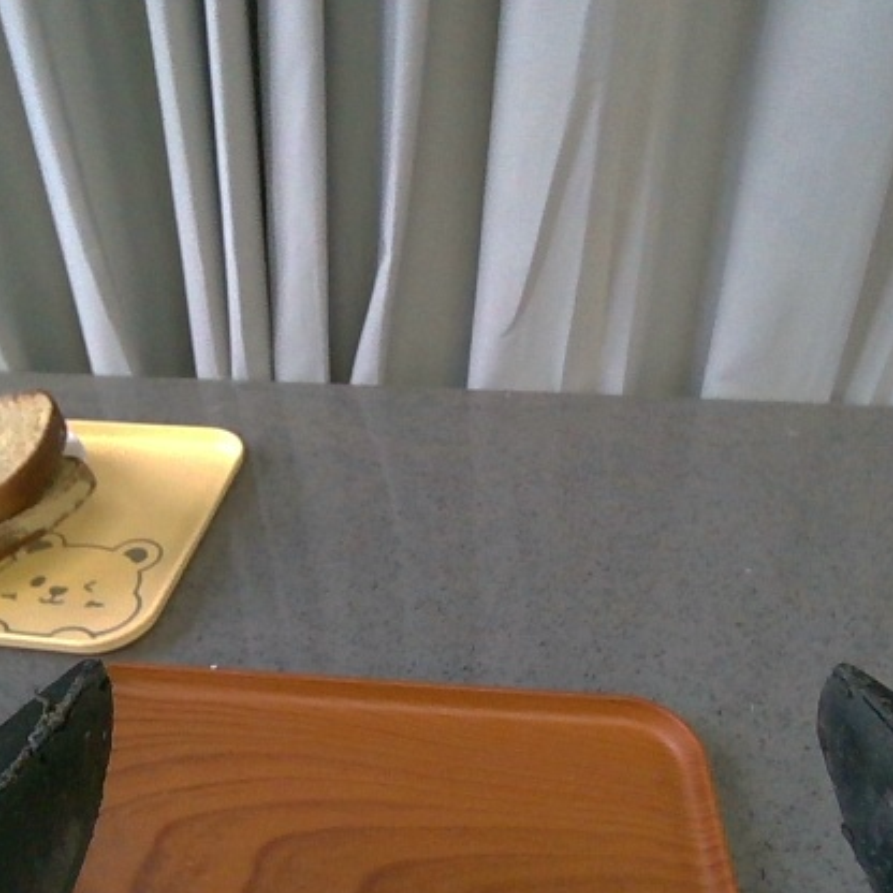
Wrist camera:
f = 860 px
The wooden tray at [312, 838] sits twenty-eight centimetres from the gripper's fingertips.
